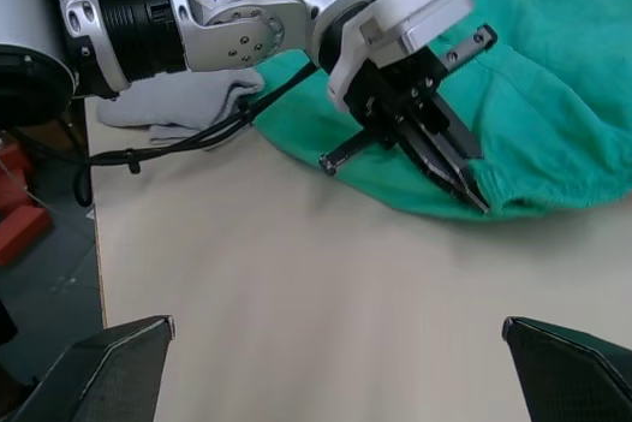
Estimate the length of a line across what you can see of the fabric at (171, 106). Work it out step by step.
Physical size ≈ 13.9 cm
Edges: (111, 126), (261, 78)
Size in pixels = √((261 - 111)² + (126 - 78)²) = 157 px
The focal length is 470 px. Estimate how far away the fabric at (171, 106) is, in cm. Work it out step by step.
Distance from the camera = focal length · physical size / size in pixels = 470 · 13.9 / 157 = 41.6 cm
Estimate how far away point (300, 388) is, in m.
0.241
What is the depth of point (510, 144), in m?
0.293
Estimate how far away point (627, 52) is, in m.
0.324
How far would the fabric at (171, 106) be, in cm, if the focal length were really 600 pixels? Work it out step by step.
Distance from the camera = focal length · physical size / size in pixels = 600 · 13.9 / 157 = 53.1 cm
